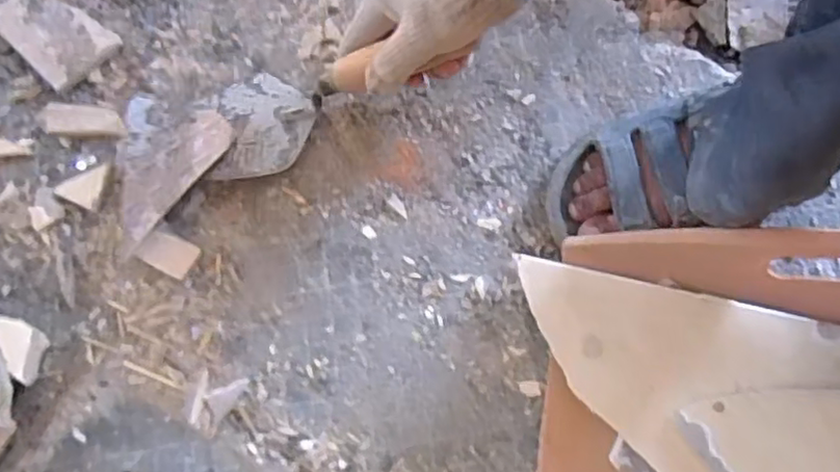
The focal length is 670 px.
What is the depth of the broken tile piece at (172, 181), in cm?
56.0
